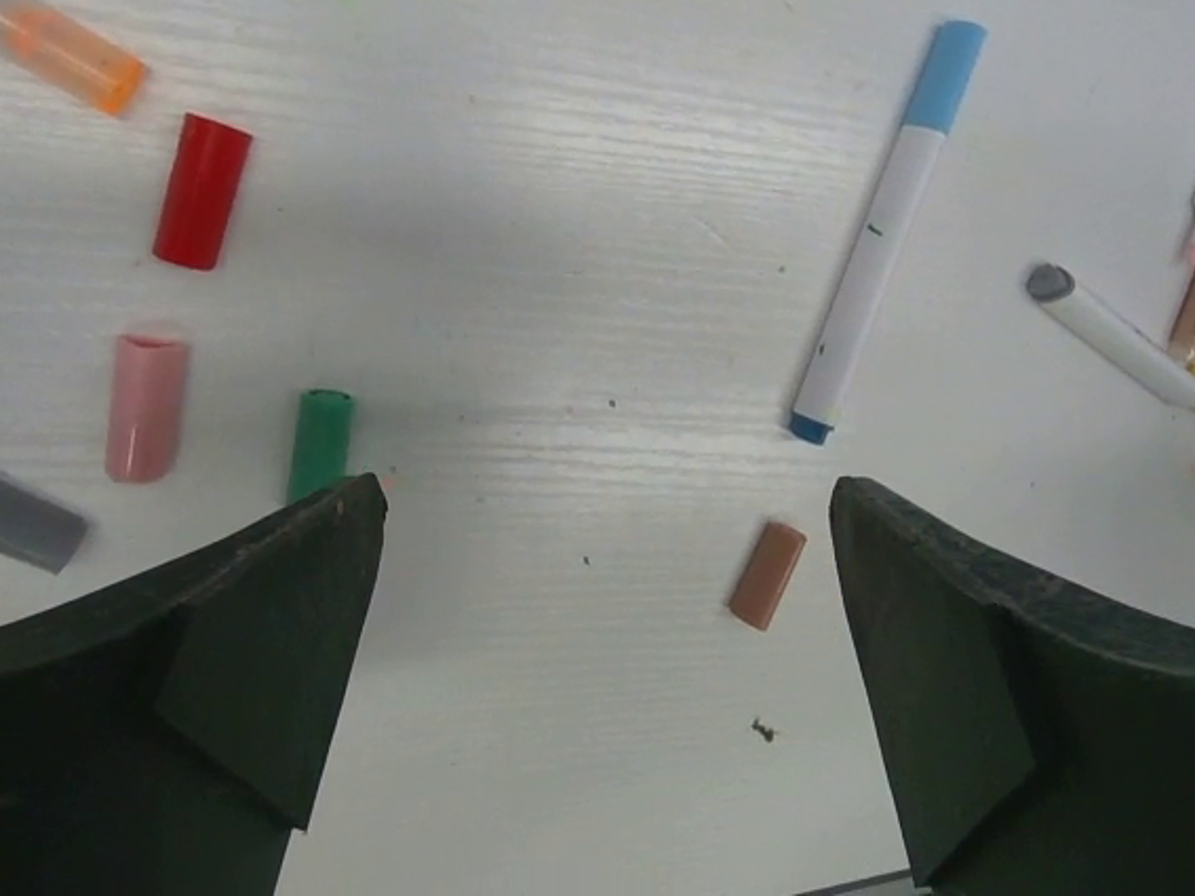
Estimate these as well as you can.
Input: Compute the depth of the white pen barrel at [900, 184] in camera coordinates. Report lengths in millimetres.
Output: 228 millimetres
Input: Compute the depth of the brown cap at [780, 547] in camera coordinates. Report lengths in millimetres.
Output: 245 millimetres
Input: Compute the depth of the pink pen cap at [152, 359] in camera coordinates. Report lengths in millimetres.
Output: 174 millimetres
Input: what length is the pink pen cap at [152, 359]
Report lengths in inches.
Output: 1.3 inches
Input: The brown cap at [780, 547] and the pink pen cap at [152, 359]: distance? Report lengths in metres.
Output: 0.170 metres
